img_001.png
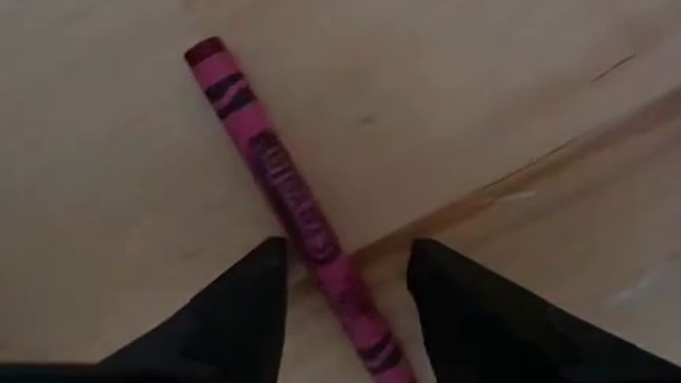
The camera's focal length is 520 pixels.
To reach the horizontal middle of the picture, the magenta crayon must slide right.
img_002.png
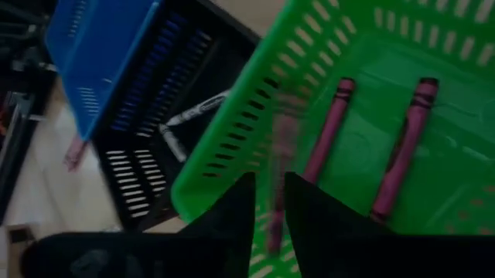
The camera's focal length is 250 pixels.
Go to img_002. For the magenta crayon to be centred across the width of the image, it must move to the left.
